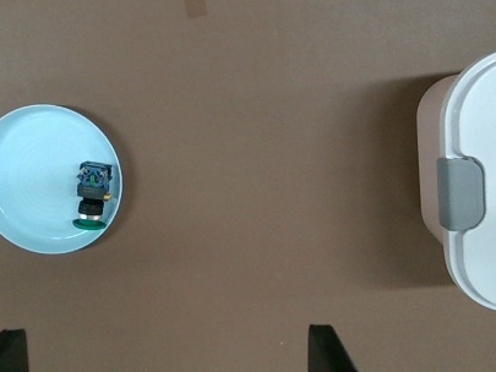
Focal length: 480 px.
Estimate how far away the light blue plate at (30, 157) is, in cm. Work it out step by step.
Physical size ≈ 18.2 cm
Opposite edges: (47, 105), (47, 252)
Apparent size = 252 − 105 = 147 px
Distance = focal length × physical size / apparent size = 480 × 18.2 / 147 = 59.4 cm
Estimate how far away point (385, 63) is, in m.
0.543
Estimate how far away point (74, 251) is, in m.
0.604
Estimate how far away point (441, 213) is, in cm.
42.2
